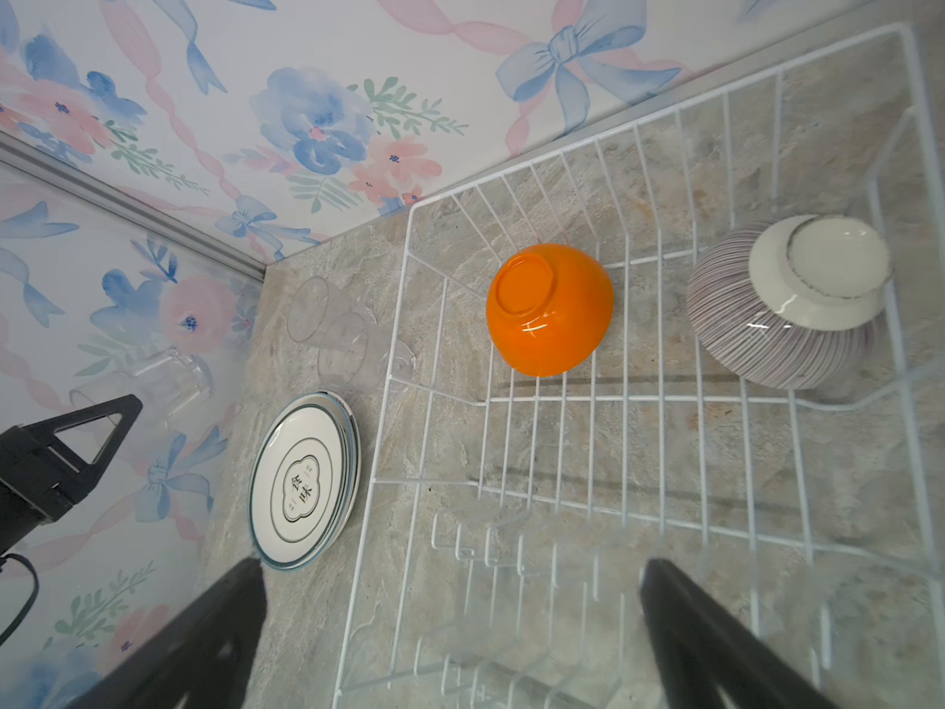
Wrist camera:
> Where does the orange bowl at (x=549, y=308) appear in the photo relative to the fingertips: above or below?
above
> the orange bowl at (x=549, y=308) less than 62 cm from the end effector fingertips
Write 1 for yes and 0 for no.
1
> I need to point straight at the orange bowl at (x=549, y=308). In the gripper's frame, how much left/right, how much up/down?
right 8.0 cm and down 2.4 cm
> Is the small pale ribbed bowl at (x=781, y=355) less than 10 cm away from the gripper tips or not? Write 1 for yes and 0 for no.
0
